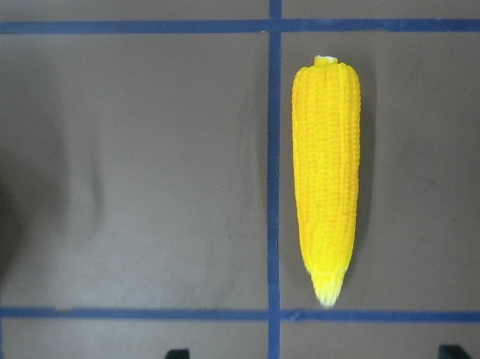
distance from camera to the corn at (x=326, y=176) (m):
0.29
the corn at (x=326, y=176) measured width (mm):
47
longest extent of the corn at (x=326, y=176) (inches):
7
